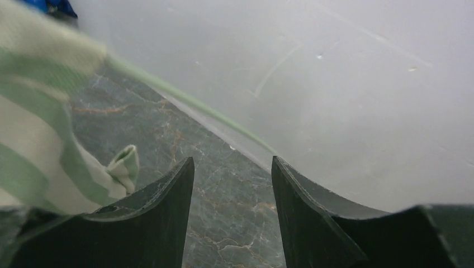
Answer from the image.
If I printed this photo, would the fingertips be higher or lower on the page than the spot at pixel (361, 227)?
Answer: higher
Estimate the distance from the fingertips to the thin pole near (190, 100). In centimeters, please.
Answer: 26.5
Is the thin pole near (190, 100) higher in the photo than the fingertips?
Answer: yes
